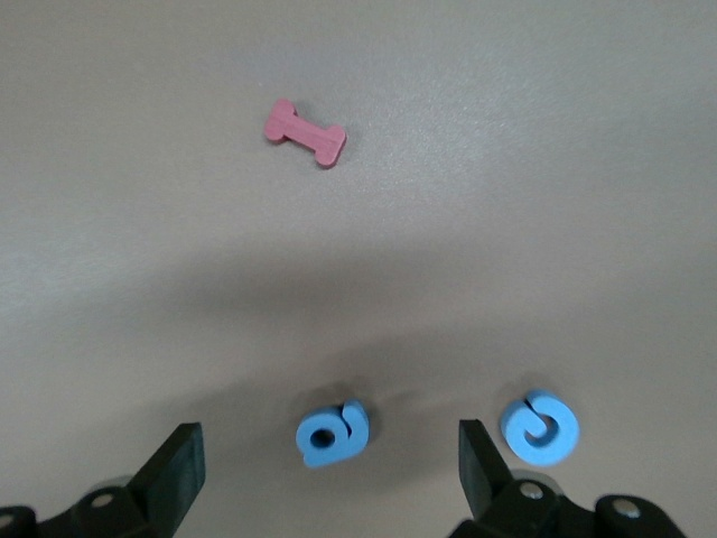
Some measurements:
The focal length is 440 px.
> Along the viewing direction, how far away is pixel [154, 499]? A rough figure will do.
0.11 m
> Along the viewing direction, how far away is pixel [457, 100]? A rough figure will do.
0.18 m
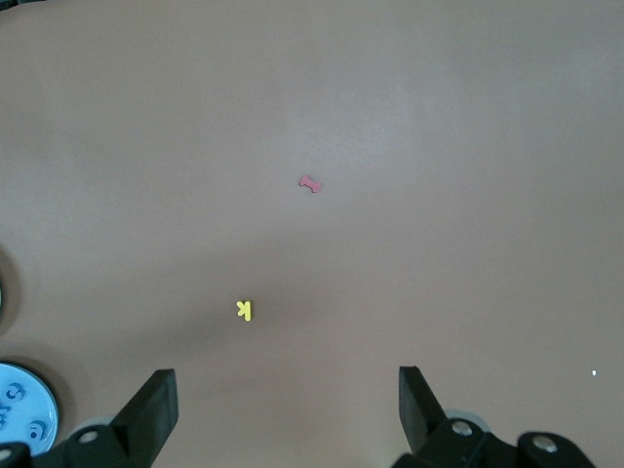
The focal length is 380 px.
> Along the viewing direction, how far away is pixel [304, 50]? A rough figure will do.
0.59 m
> Along the viewing direction, how far away is pixel [177, 184]? A rough figure will do.
0.61 m
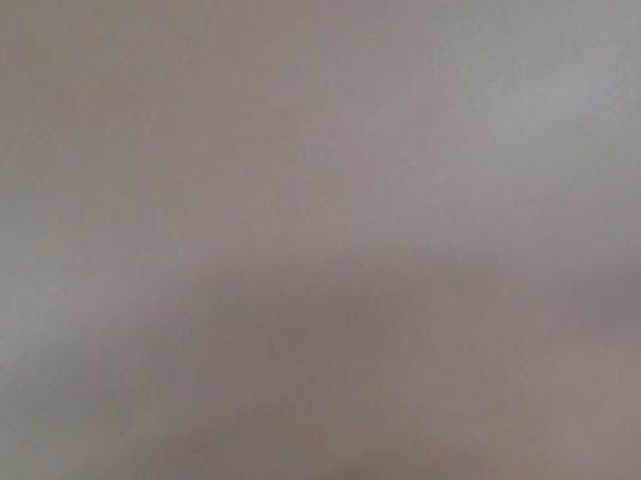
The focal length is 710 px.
> Along the viewing direction, how far away is pixel [612, 246]? A rough figure will do.
0.28 m
> Along the viewing direction, how far away is pixel [381, 379]? A rough figure will do.
0.29 m
